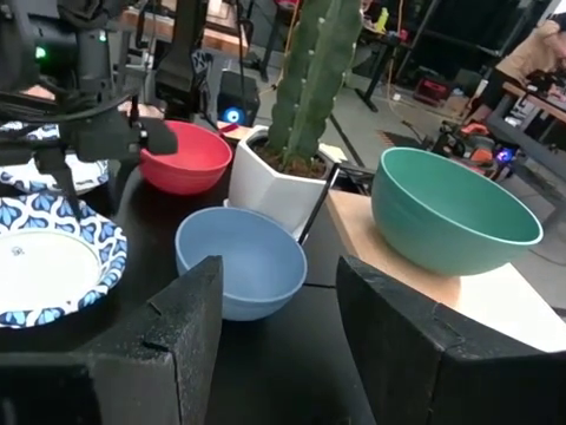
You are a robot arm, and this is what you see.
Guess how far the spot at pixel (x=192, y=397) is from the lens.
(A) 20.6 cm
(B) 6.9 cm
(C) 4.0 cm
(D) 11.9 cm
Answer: B
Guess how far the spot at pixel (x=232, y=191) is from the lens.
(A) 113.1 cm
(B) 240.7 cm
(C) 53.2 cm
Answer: C
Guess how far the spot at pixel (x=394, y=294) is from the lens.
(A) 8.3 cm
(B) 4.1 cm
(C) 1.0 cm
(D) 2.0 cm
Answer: A
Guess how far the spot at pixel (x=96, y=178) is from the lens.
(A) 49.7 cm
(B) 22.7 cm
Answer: A
